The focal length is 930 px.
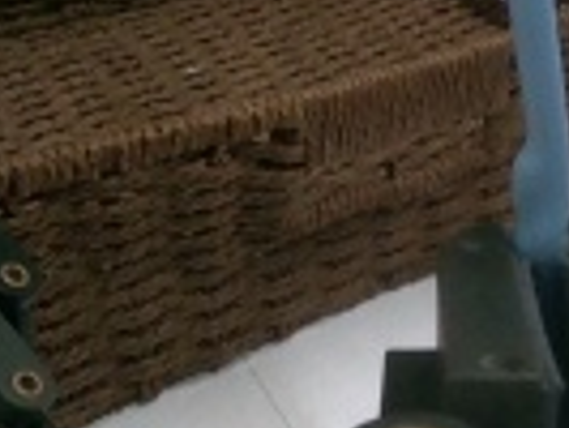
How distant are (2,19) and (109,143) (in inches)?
11.04

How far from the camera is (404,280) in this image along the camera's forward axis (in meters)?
0.374

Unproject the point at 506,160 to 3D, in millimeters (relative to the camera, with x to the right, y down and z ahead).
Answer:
(87, -21, 356)

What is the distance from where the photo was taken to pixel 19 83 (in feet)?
1.586

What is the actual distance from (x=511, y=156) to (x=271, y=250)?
0.103 m

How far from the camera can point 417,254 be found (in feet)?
1.210

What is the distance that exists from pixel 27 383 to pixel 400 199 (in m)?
0.194

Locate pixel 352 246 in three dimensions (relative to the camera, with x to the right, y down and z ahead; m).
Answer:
(0.027, 0.012, 0.348)

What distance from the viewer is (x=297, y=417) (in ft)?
1.088

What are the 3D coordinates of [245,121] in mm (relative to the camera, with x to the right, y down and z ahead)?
(-10, -26, 275)

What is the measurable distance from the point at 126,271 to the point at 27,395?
13.9 cm

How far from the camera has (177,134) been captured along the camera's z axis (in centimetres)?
26.8

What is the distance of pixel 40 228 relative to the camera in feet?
0.883

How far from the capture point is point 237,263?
1.069 ft

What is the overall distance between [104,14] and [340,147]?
0.884 ft

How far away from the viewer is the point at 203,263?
0.315 metres

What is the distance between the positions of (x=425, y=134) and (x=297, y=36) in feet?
0.661

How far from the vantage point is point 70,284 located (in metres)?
0.293
